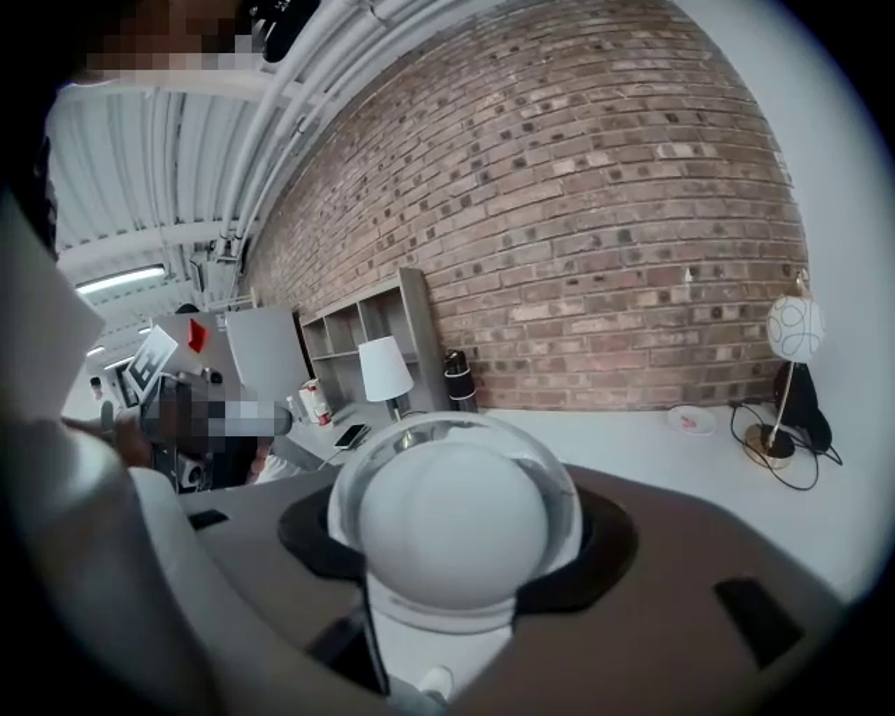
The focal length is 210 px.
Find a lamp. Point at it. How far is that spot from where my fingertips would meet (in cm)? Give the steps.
Where the fingertips would meet: at (438, 455), depth ≈ 10.7 cm
Lamp: at (386, 376), depth ≈ 61.2 cm
Ahead = object depth - fingertip depth = 61.2 - 10.7 = 50.5 cm
Right of the fingertips ≈ -18.6 cm
Down from the fingertips ≈ 1.0 cm
Total distance = √(ahead² + right² + down²) = √(50.5² + (-18.6)² + 1.0²) = 53.8 cm
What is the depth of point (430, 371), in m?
0.788
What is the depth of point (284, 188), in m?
1.236
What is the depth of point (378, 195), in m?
0.797
